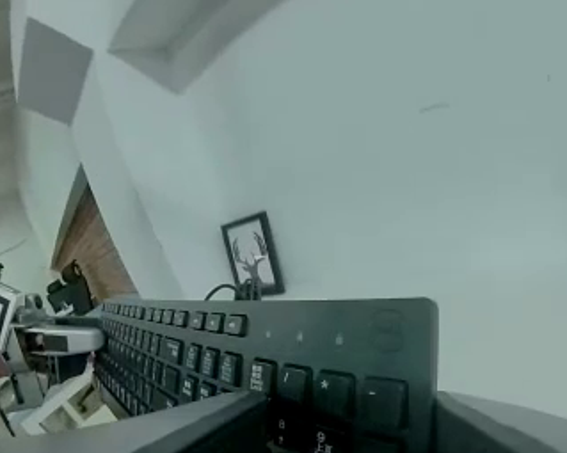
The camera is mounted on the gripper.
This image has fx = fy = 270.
<question>I'd like to know how much farther the spot at pixel (164, 199) is than the spot at pixel (448, 155) from where the camera is.</question>
<answer>29.3 cm</answer>
<question>Looking at this photo, what's the depth of the spot at pixel (262, 137)?</question>
<answer>57.7 cm</answer>
<question>Depth estimate for the spot at pixel (352, 270), please.</question>
<answer>54.1 cm</answer>
<question>closer to camera: the spot at pixel (368, 176) or the spot at pixel (507, 130)?</question>
<answer>the spot at pixel (507, 130)</answer>
<question>Need depth of the spot at pixel (448, 288) from the camera.</question>
<answer>41.3 cm</answer>
